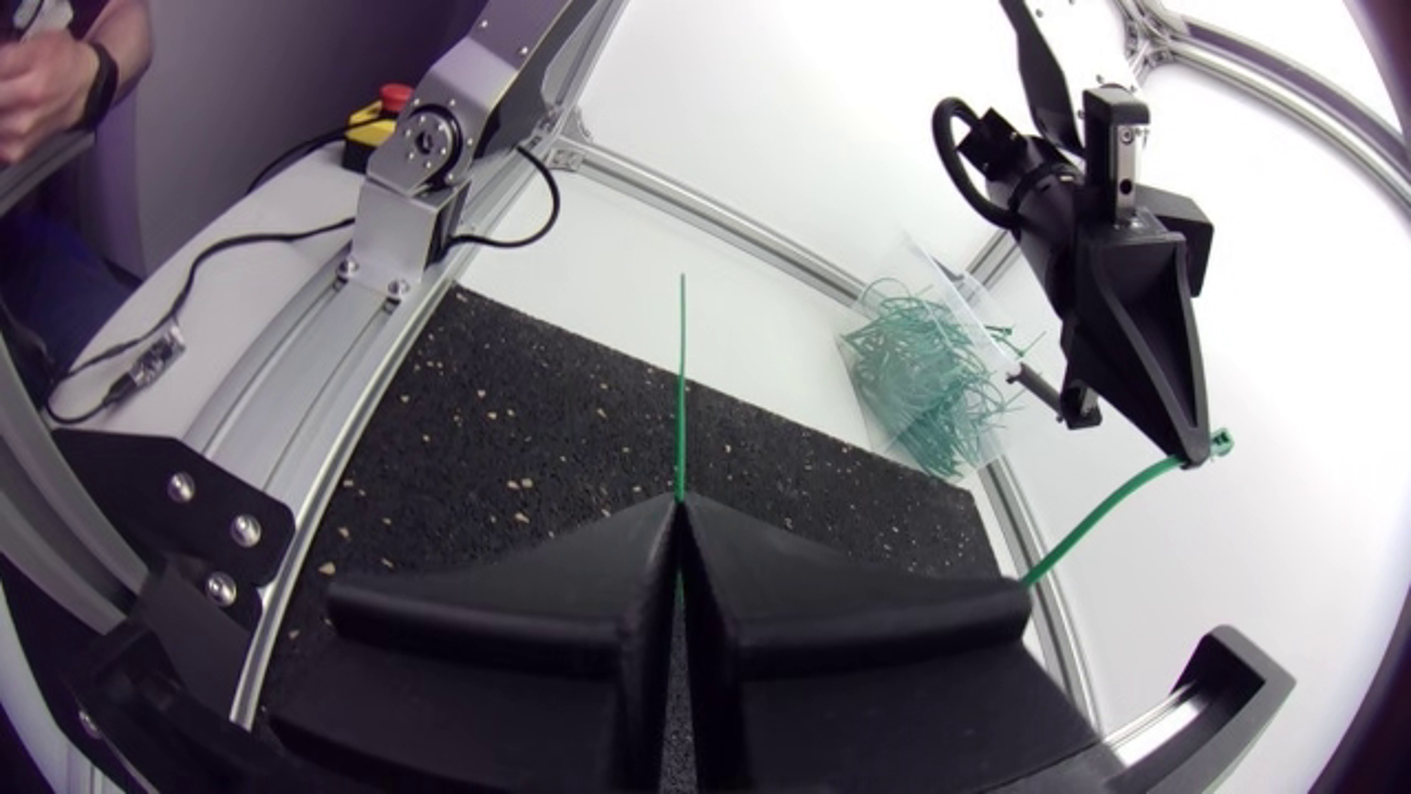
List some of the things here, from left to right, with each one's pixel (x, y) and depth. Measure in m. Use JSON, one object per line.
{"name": "black speckled rubber mat", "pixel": [501, 431], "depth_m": 0.280}
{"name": "clear plastic container", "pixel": [929, 356], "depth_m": 0.457}

